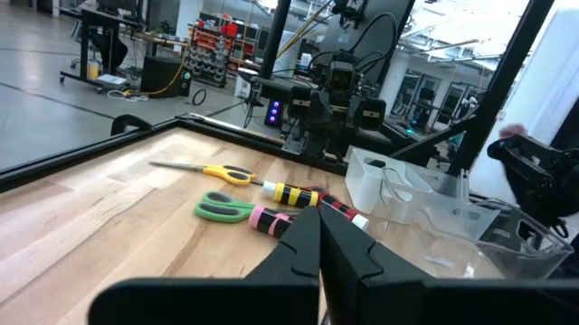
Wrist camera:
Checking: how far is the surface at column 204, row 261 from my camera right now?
33.3 cm
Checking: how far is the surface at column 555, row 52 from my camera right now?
322.7 cm
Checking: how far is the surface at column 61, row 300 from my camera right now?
24.6 cm
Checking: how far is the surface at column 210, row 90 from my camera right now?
487.8 cm
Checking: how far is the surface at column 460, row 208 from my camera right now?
53.6 cm
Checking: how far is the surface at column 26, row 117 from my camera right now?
250.2 cm
